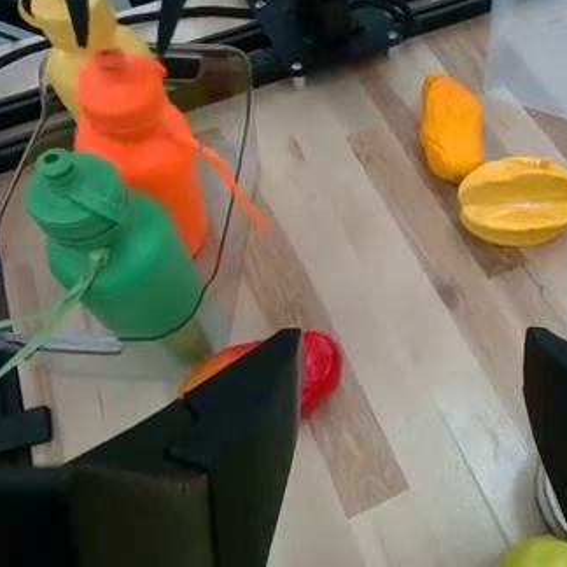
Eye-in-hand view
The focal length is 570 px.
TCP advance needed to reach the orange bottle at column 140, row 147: 268 millimetres
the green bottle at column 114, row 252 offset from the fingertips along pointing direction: 204 millimetres
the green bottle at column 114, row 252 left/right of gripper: left
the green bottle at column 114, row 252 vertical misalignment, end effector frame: 55 millimetres down
